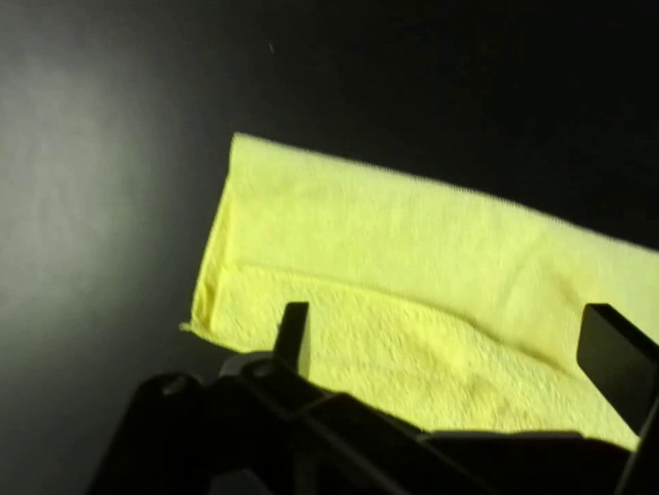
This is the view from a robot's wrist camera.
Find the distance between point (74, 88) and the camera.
33 cm
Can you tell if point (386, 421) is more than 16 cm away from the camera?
no
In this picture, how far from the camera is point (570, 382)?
31 cm
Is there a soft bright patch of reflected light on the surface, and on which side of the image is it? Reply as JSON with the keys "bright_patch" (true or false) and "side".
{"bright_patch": true, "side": "left"}
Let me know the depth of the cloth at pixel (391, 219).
32 cm
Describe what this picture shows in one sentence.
A folded yellow cloth lies on a dark surface, with the black fingers of a gripper reaching in from the bottom and right edges.
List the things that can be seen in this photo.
yellow cloth, black gripper, dark surface
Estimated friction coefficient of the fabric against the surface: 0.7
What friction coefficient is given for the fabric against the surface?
0.7
